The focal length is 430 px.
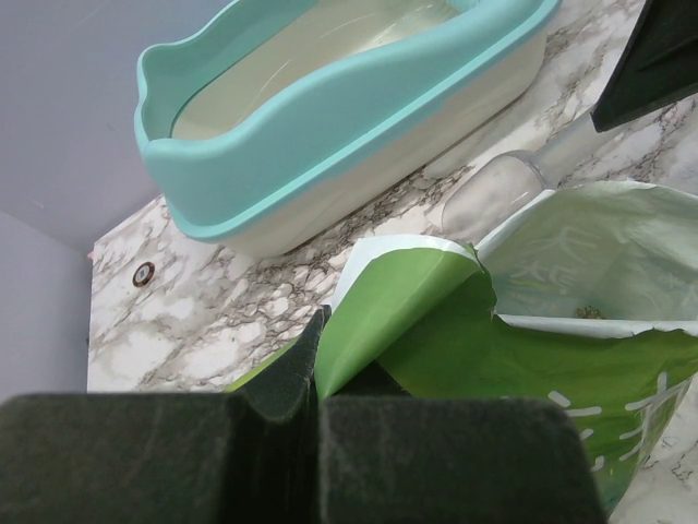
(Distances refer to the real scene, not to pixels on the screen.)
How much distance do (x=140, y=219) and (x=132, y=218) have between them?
0.02 metres

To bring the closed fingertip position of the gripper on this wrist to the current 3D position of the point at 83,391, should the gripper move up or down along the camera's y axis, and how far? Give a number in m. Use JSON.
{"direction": "down", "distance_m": 0.145}

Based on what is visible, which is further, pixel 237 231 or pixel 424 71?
pixel 237 231

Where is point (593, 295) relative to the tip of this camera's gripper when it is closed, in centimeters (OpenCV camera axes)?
(11.4, -0.6, 3.9)

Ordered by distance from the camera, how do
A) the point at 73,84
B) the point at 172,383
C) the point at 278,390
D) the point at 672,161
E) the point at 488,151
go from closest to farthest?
the point at 278,390 → the point at 672,161 → the point at 488,151 → the point at 172,383 → the point at 73,84

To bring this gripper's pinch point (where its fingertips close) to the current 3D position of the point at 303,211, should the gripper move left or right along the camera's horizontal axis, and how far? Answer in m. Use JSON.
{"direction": "left", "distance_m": 0.043}

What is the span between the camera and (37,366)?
0.55 m

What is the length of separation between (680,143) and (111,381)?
661 millimetres

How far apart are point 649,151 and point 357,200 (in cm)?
27.5

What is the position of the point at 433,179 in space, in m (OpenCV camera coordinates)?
(0.089, -0.095, 0.464)

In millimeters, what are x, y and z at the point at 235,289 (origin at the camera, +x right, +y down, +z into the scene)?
(-142, 27, 518)

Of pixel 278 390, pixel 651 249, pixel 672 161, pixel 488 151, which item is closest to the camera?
pixel 278 390

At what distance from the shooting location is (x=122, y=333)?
573 millimetres

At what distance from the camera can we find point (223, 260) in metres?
0.55

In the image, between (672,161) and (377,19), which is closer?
(672,161)

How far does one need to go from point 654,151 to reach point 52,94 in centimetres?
69.8

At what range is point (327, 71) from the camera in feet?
1.20

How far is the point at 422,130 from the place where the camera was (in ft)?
1.37

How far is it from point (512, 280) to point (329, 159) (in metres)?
0.26

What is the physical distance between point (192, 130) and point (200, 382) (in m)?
0.36

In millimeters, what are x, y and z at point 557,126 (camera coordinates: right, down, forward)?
(207, -142, 427)

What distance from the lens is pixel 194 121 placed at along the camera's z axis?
615mm

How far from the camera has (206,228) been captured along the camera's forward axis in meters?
0.43

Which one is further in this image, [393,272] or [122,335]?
[122,335]

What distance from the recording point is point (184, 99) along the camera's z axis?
1.973 feet

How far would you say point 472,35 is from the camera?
1.238 ft

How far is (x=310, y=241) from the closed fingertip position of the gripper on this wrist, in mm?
357
